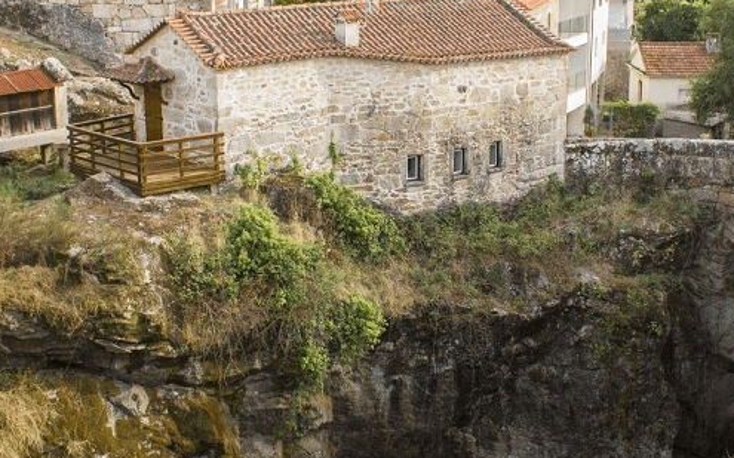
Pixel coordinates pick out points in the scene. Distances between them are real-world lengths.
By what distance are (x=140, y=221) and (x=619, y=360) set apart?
34.7 ft

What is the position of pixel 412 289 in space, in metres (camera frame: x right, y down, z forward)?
(0.92, 1.21, 22.81)

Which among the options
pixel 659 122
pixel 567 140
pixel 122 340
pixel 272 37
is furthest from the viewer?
pixel 659 122

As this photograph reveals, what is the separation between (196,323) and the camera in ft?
64.1

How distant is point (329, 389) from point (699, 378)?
9.43 metres

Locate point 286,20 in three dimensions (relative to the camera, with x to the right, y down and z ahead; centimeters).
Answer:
(-165, -431, 2356)

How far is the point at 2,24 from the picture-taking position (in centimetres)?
3079

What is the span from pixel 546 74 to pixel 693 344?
714 cm

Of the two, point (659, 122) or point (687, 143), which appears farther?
point (659, 122)

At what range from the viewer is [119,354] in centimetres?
1891

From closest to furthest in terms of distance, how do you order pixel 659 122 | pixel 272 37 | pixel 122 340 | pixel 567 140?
pixel 122 340
pixel 272 37
pixel 567 140
pixel 659 122

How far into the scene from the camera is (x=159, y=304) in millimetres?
19186

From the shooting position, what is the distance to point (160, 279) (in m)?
19.4

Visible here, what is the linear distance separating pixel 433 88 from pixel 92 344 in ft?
28.7

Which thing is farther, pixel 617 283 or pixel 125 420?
pixel 617 283

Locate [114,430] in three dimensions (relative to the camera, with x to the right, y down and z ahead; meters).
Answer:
(-4.01, 3.21, 18.66)

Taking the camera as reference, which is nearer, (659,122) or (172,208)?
(172,208)

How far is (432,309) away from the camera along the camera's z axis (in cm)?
2285

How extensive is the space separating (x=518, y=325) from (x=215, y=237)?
7.02 meters

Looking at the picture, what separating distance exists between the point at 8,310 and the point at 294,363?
504 cm

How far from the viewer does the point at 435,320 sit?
22952mm

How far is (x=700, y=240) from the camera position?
25.9m

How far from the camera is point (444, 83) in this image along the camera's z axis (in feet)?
76.8
